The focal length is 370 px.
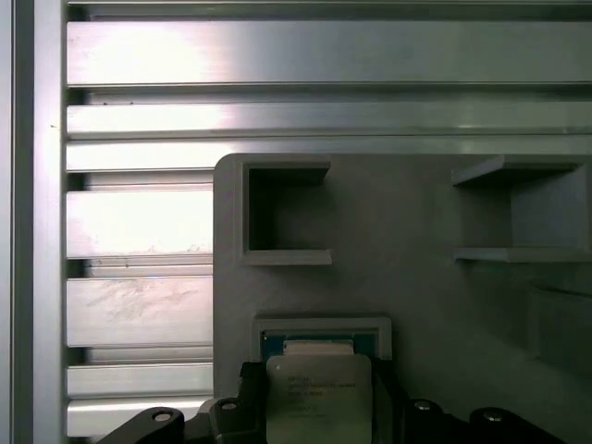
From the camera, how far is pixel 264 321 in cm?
15.2

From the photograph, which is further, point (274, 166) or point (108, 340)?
point (108, 340)

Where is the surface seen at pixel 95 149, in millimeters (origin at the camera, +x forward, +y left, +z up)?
(169, 92, 36)

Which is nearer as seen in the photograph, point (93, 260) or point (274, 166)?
point (274, 166)

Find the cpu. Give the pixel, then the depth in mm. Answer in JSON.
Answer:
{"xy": [319, 397], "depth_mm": 146}

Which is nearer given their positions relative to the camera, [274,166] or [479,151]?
[274,166]

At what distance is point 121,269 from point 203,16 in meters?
0.126

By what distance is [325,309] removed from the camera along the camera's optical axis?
16.2 cm

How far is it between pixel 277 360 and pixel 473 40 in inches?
6.80

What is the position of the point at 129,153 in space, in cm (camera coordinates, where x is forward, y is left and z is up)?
(17.0, 7.6, 3.4)

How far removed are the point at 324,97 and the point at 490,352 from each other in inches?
5.52

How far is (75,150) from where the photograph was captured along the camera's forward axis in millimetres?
169

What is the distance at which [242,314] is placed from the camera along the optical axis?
0.529ft

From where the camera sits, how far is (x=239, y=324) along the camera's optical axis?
16.1 cm

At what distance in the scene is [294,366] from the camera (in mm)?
144

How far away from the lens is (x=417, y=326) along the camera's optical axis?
0.164 m

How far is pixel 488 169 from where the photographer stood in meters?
0.136

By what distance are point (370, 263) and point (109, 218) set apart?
0.120 metres
